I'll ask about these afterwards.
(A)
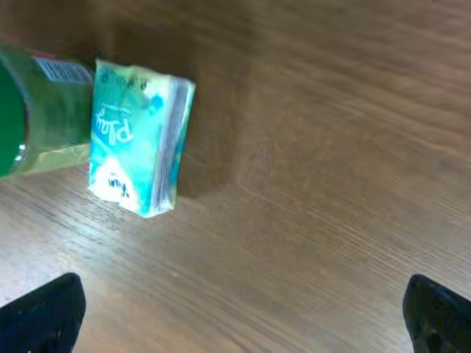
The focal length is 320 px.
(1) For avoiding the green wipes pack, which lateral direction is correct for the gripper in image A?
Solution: Right
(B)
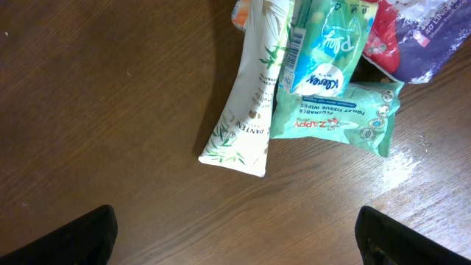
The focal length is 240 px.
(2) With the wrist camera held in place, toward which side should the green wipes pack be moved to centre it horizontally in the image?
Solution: Left
